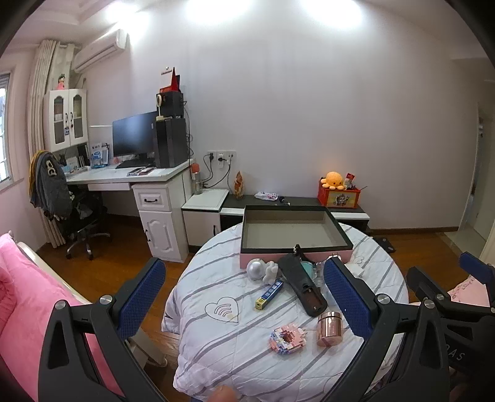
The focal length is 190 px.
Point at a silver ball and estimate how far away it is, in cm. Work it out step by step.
Pixel: (256, 267)
Endpoints: (246, 269), (265, 269)
Apparent span = 265 - 246 = 19 px
Actual span: about 4.1 cm
Distance from the camera = focal length * actual span / apparent span = 190 * 4.1 / 19 = 41.0 cm
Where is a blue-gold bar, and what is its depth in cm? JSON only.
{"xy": [269, 295], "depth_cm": 34.4}
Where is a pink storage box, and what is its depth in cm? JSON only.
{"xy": [272, 229], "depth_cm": 59.6}
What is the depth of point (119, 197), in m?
1.953
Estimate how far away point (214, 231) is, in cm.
147.0
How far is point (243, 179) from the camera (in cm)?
167.8
